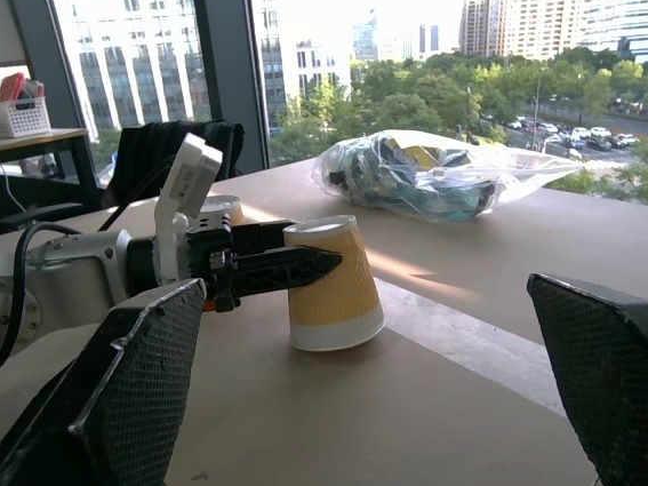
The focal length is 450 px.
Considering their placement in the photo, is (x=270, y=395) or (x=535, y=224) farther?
(x=535, y=224)

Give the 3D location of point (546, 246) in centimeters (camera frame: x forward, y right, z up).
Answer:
(46.5, 23.0, -0.4)

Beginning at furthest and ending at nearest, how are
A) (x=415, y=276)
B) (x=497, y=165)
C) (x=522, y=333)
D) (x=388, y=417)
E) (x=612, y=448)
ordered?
1. (x=497, y=165)
2. (x=415, y=276)
3. (x=522, y=333)
4. (x=388, y=417)
5. (x=612, y=448)

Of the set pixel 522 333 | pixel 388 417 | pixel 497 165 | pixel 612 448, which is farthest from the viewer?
pixel 497 165

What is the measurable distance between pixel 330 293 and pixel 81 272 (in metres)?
0.163

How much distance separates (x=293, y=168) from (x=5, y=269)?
61.9 cm

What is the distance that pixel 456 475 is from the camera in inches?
9.07

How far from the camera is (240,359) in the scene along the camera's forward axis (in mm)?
337

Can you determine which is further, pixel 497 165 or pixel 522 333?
pixel 497 165

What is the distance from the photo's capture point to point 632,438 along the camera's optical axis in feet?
0.229

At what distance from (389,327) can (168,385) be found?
0.292 m

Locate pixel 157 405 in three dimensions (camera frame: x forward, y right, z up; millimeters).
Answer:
(75, -28, -27)

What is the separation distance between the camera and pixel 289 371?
0.321 metres

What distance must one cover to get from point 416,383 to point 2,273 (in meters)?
0.271

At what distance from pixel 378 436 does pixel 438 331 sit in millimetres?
113

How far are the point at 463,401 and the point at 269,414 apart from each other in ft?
0.394

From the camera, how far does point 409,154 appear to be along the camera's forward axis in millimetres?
586

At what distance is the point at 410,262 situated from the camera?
1.518 feet

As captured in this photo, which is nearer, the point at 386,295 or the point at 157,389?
the point at 157,389

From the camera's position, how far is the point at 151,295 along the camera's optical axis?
0.085 meters

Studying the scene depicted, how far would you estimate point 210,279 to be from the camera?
0.297 meters

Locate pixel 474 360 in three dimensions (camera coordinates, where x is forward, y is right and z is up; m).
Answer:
(0.311, 0.104, -0.081)

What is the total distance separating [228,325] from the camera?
38.2 cm
